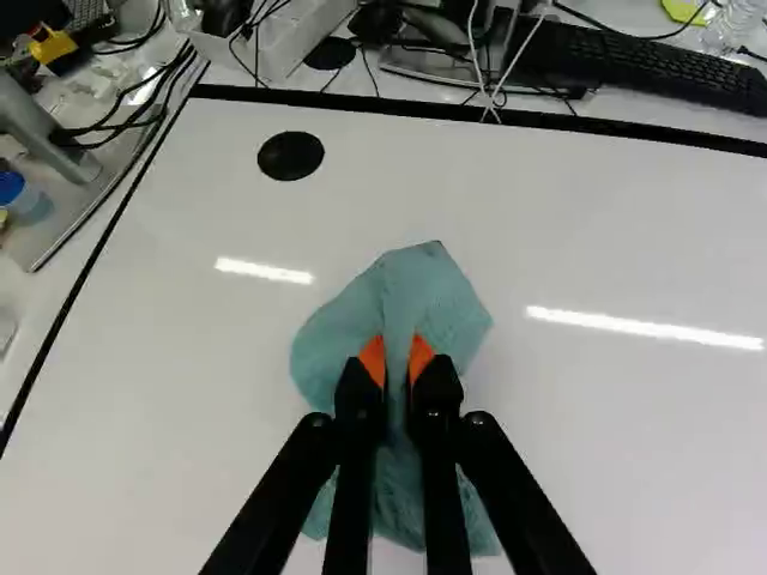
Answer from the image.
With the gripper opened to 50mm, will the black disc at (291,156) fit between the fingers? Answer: No.
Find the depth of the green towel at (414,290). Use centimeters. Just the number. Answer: 16
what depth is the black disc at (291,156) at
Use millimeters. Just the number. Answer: 380
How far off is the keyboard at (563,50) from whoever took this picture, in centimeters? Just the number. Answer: 41
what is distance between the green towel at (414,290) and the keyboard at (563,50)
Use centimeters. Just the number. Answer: 49
